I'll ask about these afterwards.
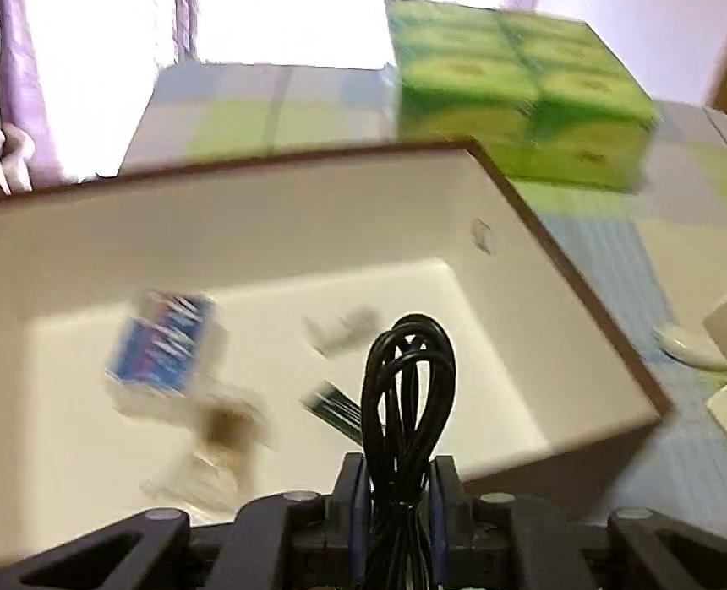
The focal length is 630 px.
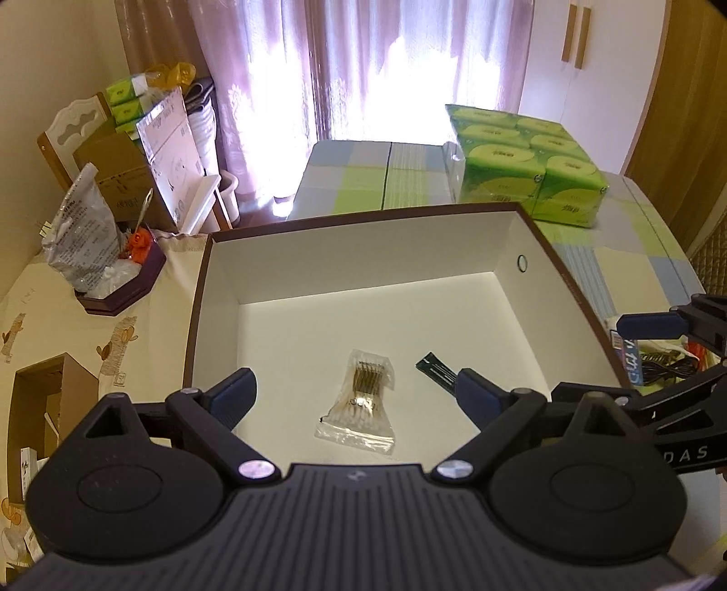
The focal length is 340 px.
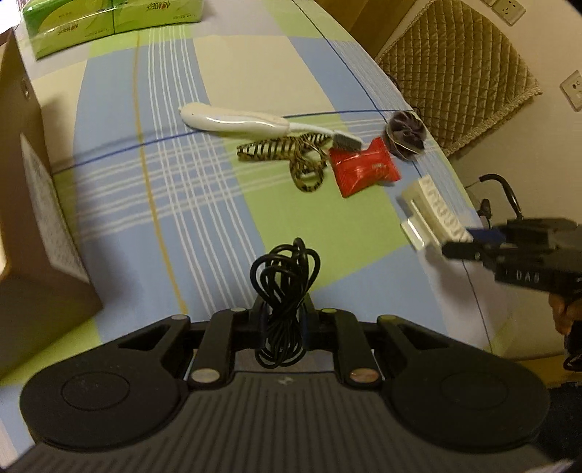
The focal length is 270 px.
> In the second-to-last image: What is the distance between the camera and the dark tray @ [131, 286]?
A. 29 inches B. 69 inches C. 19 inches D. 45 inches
A
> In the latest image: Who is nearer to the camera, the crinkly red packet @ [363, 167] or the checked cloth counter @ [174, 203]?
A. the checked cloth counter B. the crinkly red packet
A
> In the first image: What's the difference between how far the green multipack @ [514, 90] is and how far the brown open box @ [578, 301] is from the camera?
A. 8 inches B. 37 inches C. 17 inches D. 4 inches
A
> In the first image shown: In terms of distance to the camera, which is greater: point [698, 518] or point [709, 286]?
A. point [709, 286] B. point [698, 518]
A
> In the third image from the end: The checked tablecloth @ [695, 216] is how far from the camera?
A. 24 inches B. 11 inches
A
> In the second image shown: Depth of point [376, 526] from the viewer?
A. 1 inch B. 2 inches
B
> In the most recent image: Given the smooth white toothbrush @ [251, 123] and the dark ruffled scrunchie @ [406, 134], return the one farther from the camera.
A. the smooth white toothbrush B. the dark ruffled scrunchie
B
